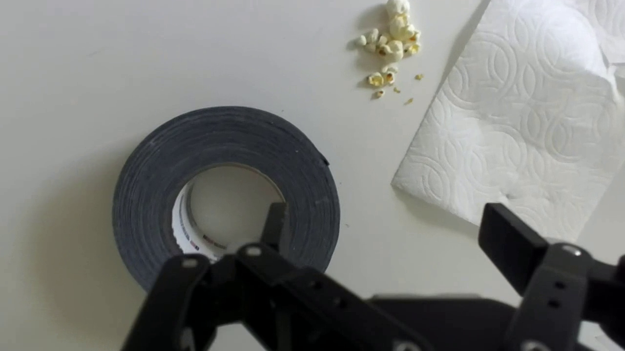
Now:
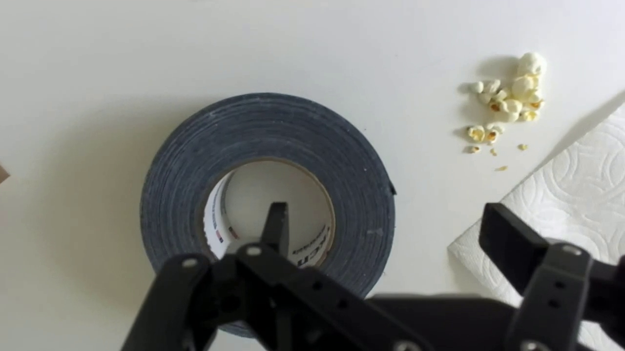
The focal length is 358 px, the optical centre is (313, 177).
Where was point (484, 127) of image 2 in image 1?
[380, 72]
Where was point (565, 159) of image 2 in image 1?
[457, 74]
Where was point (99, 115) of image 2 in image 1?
[58, 180]
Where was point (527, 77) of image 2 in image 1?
[397, 17]
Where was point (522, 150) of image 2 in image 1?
[419, 80]
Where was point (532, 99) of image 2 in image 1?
[408, 34]
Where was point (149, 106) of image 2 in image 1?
[97, 157]
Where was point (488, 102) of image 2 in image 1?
[375, 50]
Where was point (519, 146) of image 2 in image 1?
[416, 77]
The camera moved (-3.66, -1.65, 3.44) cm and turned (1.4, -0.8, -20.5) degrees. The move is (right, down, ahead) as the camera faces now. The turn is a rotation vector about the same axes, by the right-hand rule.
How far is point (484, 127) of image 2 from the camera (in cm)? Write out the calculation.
Match in image 1: (380, 72)
Lens distortion: small
Without the rotation = (380, 72) rotated by (-1.4, 0.8, 20.5) degrees = (416, 112)
Parallax in x = 416 − 484 = -68 px
Pixels from centre = 416 − 313 = 103 px
Depth = (focal length × move right − pixels from centre × move ahead) ÷ parallax = (358 × (-3.66) − 103 × 3.44) ÷ (-68) = (-1310.28 − 354.32) ÷ (-68) = -1664.6 ÷ (-68) = 24.5 cm
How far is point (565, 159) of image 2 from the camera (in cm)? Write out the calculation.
Match in image 1: (457, 74)
Lens distortion: small
Without the rotation = (457, 74) rotated by (-1.4, 0.8, 20.5) degrees = (488, 140)
Parallax in x = 488 − 565 = -77 px
Pixels from centre = 488 − 313 = 175 px
Depth = (focal length × move right − pixels from centre × move ahead) ÷ parallax = (358 × (-3.66) − 175 × 3.44) ÷ (-77) = (-1310.28 − 602) ÷ (-77) = -1912.28 ÷ (-77) = 24.8 cm
